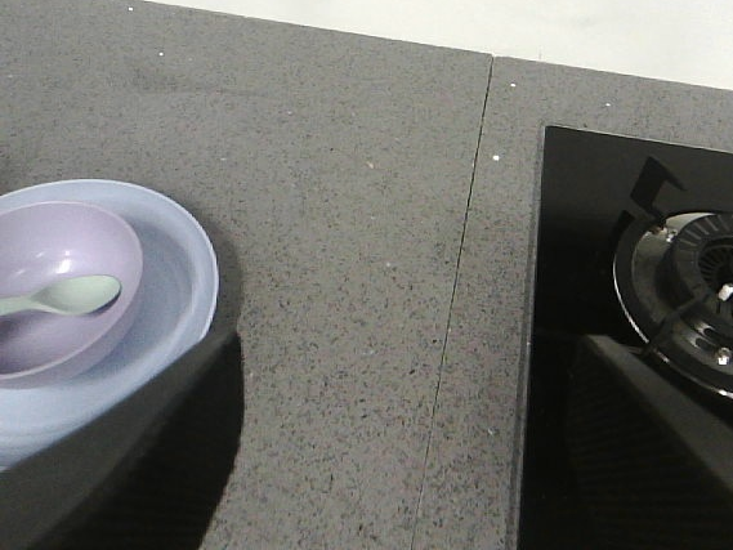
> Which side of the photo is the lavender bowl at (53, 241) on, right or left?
Left
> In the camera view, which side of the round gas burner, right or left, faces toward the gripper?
Left
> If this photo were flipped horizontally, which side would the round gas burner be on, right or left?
Left
